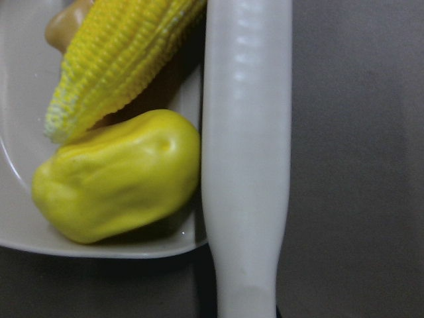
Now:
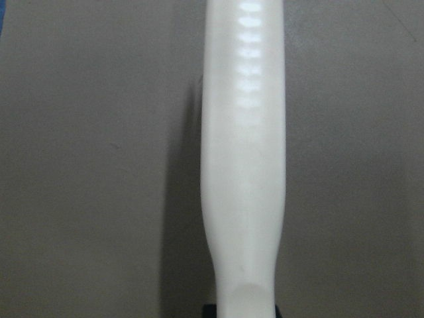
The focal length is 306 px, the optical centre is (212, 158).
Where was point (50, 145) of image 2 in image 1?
[340, 64]
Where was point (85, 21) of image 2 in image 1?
out of view
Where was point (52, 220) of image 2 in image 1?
[352, 159]
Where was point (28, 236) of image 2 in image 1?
[322, 180]
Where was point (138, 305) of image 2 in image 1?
out of view
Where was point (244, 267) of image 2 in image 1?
moved
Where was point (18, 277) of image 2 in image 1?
[315, 230]
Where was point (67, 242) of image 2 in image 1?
[377, 188]
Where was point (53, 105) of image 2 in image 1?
[339, 11]
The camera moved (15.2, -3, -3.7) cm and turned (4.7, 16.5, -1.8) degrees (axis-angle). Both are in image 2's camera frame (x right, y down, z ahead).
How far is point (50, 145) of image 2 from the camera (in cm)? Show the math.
Same point in image 1: (340, 64)
Lens distortion: small
Corrected for the turn = (340, 64) rotated by (-4.7, -16.5, 1.8) degrees = (246, 99)
Shift in x = 246 − 50 = 196 px
Pixels from centre = 246 − 212 = 34 px
Depth = (focal length × move right − pixels from centre × move ahead) / shift = (306 × 15.2 − 34 × (-3.7)) / 196 = (4651.2 − (-125.8)) / 196 = 4777 / 196 = 24.4 cm
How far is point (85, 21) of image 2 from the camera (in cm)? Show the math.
Same point in image 1: out of view, so can't triangulate
Estimated depth ≈ 25.6 cm
